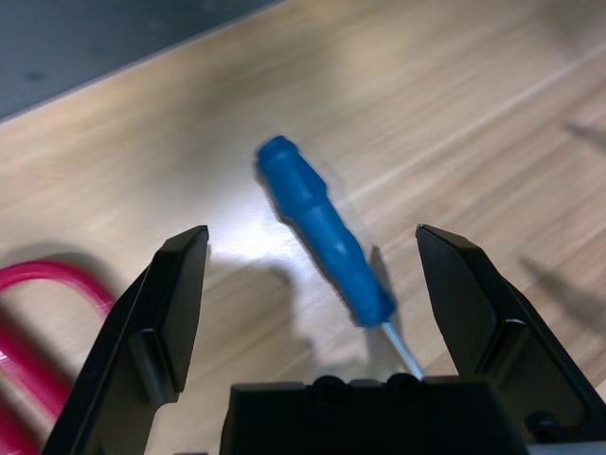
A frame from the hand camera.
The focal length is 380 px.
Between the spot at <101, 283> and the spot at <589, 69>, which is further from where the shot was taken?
Looks like the spot at <589, 69>.

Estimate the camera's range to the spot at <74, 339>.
Around 155 mm.

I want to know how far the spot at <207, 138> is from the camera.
I'd say 174 mm.

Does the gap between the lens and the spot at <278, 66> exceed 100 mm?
Yes

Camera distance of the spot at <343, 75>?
Its depth is about 189 mm.

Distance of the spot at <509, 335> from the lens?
That's 81 mm.

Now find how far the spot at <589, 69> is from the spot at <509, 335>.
Estimated: 213 mm.

